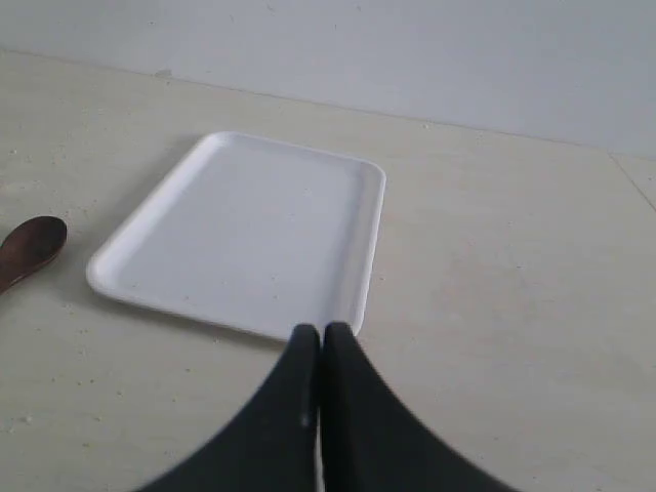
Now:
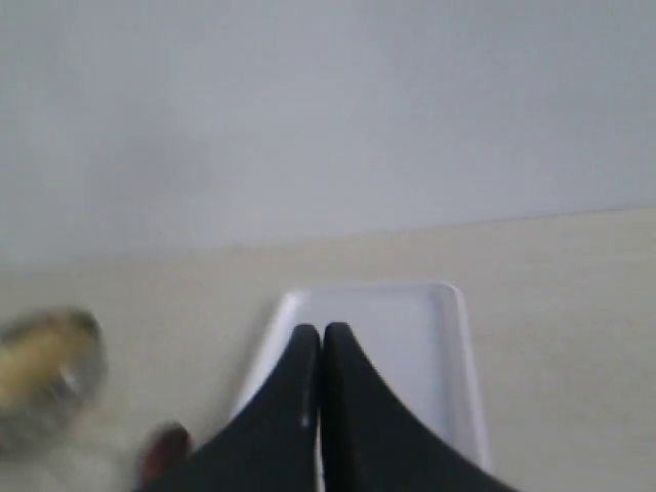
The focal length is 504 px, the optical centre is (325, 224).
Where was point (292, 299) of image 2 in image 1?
[216, 140]
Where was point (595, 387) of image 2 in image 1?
[481, 287]
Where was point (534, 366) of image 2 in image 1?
[434, 257]
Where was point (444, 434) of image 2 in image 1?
[336, 295]
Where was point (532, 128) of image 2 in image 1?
[506, 33]
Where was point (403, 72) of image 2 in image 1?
out of view
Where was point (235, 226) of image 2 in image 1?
[167, 42]
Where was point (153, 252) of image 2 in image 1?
[64, 44]
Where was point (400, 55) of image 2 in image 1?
out of view
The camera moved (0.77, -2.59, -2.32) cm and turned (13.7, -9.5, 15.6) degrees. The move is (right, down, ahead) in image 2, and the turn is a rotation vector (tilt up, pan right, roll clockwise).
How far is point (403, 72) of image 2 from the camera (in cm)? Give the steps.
In image 1: out of view, so can't triangulate
Estimated depth ≈ 60.3 cm
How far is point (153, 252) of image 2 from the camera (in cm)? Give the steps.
In image 1: (64, 44)
Lens distortion: small
Without the rotation = (64, 44) rotated by (-13.7, 9.5, -15.6) degrees = (151, 235)
Shift in y = 235 - 252 = -17 px
Pixels from centre = 235 - 224 = 11 px
Depth = (focal length · move down - pixels from centre · move ahead) / shift = (504 · (-2.59) - 11 · (-2.32)) / (-17) = (-1305.36 - (-25.52)) / (-17) = -1279.84 / (-17) = 75.3 cm
